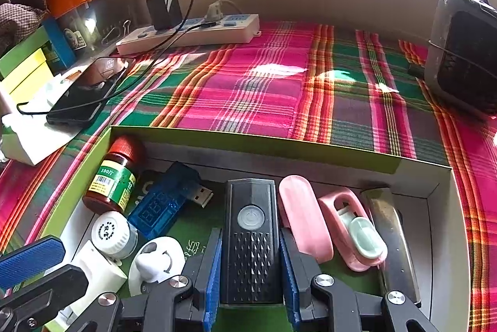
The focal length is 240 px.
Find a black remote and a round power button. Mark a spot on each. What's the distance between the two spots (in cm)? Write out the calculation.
Black remote: pixel (250, 257), depth: about 10.1 cm
Round power button: pixel (250, 219), depth: about 11.2 cm
Difference in the image plane: about 1.5 cm
Depth difference = 11.2 - 10.1 = 1.1 cm
Total distance = sqrt(difference in the image plane^2 + depth difference^2) = sqrt(1.5^2 + 1.1^2) = 1.9 cm
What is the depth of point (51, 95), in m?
0.23
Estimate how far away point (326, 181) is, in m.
0.14
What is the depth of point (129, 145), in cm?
15.6
